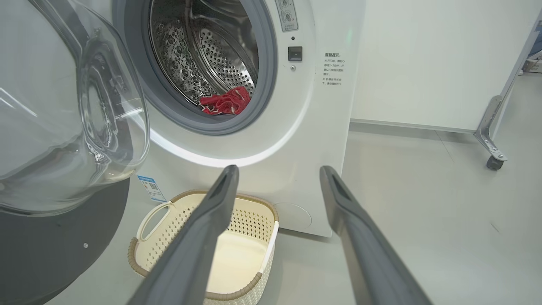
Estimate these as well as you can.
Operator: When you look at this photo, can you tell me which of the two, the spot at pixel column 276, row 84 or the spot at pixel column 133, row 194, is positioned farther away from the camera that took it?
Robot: spot at pixel column 133, row 194
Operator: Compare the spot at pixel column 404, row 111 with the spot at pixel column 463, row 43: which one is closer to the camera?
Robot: spot at pixel column 463, row 43
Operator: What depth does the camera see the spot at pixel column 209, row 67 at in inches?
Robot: 26.4
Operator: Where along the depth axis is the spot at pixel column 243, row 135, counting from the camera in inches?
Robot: 15.8
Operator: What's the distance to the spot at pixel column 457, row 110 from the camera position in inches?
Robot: 29.4
